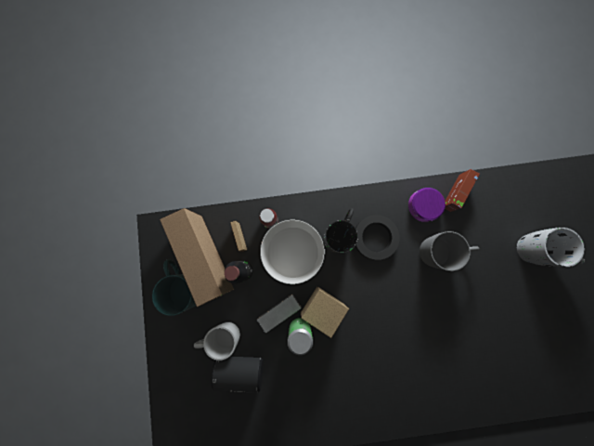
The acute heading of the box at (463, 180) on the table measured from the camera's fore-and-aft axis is 33 degrees.
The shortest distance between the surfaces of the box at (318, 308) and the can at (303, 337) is 0.9cm.
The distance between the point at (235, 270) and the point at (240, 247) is 10.4cm.
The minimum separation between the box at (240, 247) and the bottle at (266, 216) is 5.9cm.
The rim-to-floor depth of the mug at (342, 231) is 8.4cm.
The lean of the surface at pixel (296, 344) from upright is 90 degrees.
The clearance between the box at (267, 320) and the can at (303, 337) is 1.7cm.
